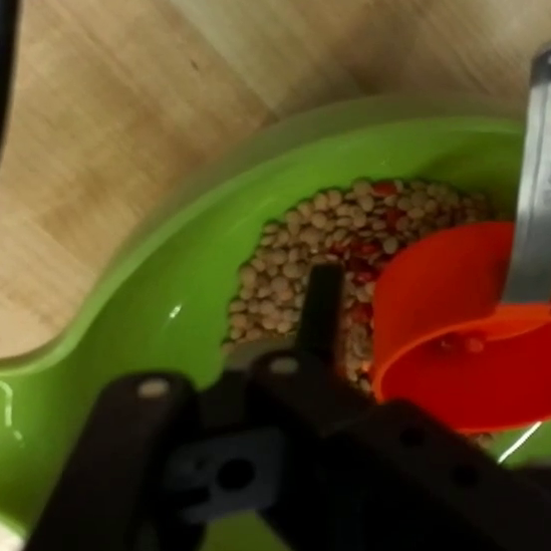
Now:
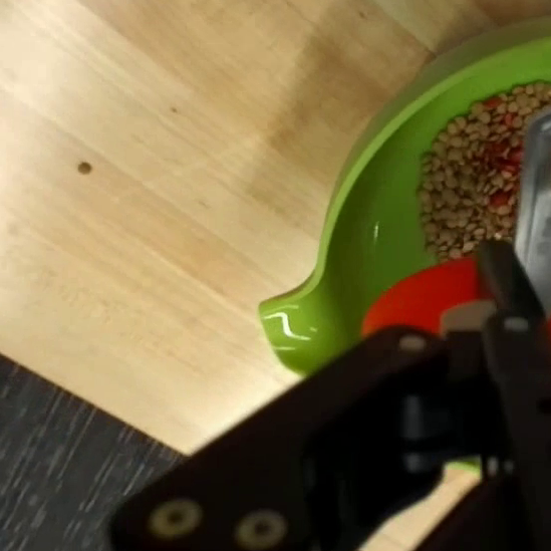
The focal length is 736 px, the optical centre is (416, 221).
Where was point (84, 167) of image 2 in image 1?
out of view
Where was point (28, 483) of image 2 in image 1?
out of view
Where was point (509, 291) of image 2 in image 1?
on the gripper
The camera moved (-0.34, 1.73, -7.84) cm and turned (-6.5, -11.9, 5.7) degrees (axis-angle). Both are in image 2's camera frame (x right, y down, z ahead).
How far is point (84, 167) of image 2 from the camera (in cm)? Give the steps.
Match in image 1: out of view, so can't triangulate
Estimated depth ≈ 33.4 cm
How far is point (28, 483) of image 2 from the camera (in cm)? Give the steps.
Match in image 1: out of view, so can't triangulate
Estimated depth ≈ 144.7 cm
